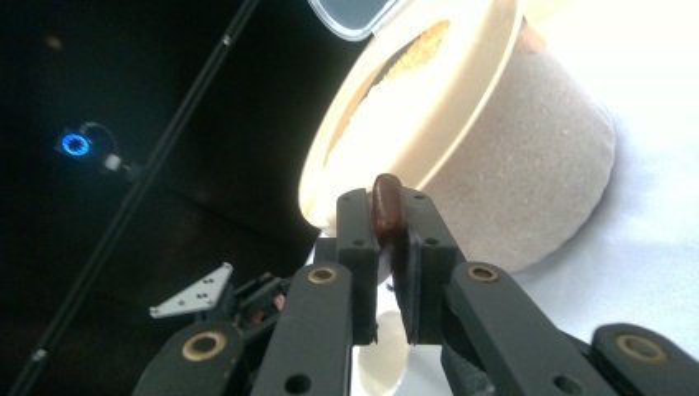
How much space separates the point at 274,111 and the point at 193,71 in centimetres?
29.6

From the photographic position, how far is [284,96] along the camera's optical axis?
1336mm

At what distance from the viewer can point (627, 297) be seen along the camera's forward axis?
0.19 metres

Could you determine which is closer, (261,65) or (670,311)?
(670,311)

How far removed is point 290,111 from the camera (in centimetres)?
135.1

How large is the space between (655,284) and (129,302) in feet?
4.38

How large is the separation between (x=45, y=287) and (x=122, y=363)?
333 mm

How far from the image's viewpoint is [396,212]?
9.2 centimetres

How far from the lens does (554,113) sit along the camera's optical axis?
18.8cm

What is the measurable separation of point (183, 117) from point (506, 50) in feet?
3.81

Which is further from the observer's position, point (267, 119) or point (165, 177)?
point (267, 119)

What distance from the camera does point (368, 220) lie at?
9.1 cm

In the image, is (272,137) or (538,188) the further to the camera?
(272,137)

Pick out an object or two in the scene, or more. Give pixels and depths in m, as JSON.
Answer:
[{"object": "container", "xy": [513, 165], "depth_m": 0.185}]

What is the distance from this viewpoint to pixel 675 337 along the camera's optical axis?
0.17m

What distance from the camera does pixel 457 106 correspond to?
160 millimetres

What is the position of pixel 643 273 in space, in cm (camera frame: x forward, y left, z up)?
(19.1, -15.9, -4.1)

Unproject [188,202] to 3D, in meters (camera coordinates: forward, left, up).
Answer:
(1.221, 0.547, -0.016)
